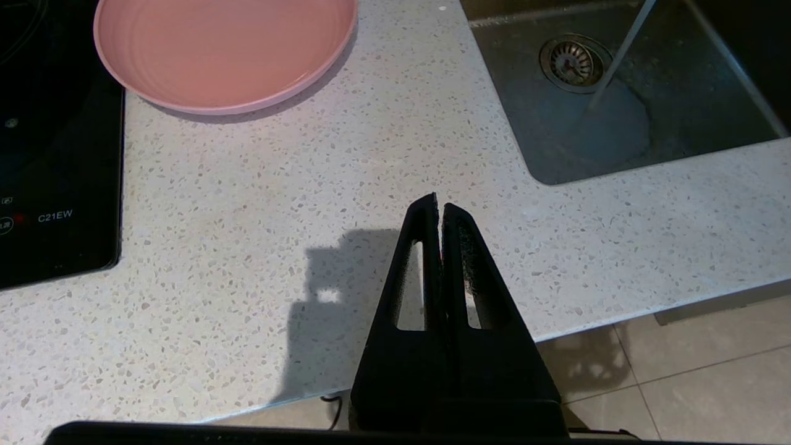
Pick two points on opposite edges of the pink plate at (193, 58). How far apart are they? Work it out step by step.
True span ≈ 17.9 cm
Edge pixels: (99, 58), (337, 58)
Span in the image = 337 - 99 = 238 px
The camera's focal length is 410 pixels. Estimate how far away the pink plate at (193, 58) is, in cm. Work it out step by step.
Distance = focal length × true span / span in the image = 410 × 17.9 / 238 = 30.8 cm
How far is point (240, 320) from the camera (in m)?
0.261
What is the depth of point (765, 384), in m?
1.008
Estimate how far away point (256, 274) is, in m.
0.272
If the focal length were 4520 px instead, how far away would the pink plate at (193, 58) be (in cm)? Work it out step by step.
Distance = focal length × true span / span in the image = 4520 × 17.9 / 238 = 339.9 cm
